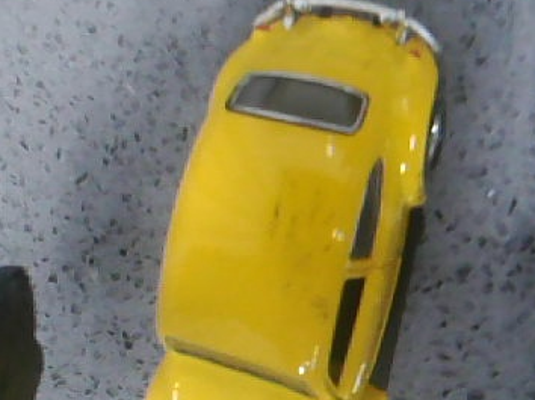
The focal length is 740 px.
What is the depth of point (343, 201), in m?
0.128
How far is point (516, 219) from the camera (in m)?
0.152
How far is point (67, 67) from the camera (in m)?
0.189
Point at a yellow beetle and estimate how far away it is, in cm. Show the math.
Position in the image: (319, 141)
Edges: (169, 233), (396, 280)
Apparent size = √((396 - 169)² + (280 - 233)²) = 232 px
Real size ≈ 4.4 cm
Distance from the camera = focal length × real size / apparent size = 740 × 4.4 / 232 = 14.0 cm
